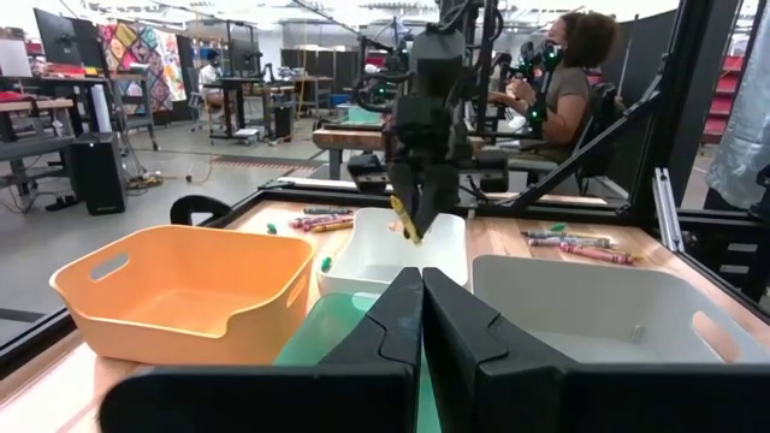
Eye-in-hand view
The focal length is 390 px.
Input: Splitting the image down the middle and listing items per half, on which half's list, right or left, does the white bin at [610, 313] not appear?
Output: Left
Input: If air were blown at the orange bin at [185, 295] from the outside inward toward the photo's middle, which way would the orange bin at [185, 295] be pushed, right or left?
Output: Right
